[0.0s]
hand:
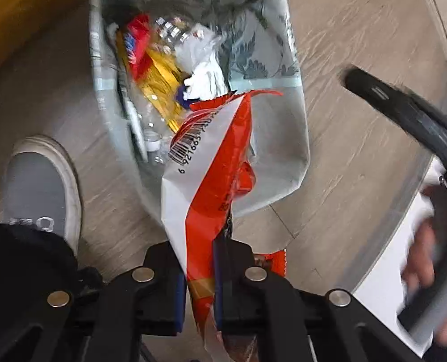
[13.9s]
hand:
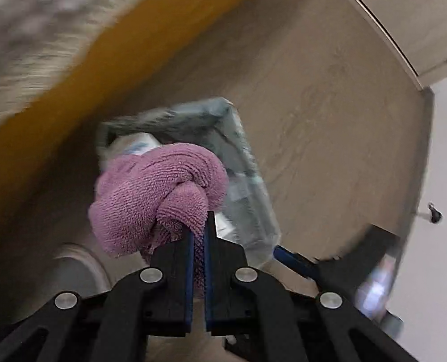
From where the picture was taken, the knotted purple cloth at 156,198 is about 125 millimetres away.
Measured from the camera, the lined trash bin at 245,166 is 442 millimetres away.
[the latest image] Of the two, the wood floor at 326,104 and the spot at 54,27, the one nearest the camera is the spot at 54,27.
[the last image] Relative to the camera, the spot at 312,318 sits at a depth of 71 millimetres.
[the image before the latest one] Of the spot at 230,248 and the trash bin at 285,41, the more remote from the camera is the trash bin at 285,41.
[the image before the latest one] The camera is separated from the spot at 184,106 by 389 millimetres.
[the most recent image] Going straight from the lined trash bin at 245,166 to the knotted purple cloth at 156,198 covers 326 millimetres.
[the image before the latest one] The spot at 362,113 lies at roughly 633 millimetres from the camera.
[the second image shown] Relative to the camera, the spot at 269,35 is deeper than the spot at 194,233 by 620 millimetres.
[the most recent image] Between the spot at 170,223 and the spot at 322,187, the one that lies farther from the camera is the spot at 322,187.
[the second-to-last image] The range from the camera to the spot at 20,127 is 317 millimetres.
